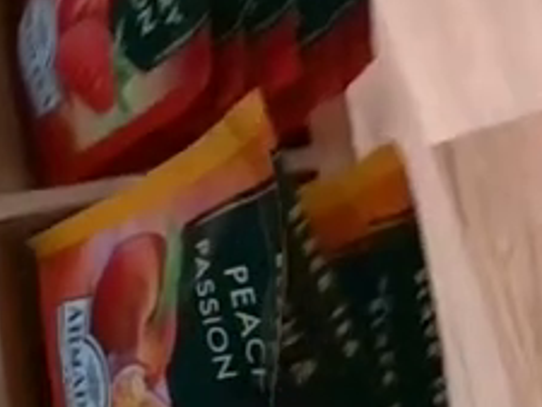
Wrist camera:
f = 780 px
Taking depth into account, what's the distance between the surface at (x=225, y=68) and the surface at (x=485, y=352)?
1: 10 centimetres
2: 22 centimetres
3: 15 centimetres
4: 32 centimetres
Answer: 1
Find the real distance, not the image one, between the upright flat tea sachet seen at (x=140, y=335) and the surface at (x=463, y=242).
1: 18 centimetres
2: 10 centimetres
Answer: 2
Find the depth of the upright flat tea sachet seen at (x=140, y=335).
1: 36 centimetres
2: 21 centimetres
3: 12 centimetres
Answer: 3
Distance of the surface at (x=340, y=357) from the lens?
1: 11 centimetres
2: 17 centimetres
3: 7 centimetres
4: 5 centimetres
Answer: 1
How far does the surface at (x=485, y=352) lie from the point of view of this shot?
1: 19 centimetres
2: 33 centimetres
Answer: 1
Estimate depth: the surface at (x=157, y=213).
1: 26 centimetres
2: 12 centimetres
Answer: 2
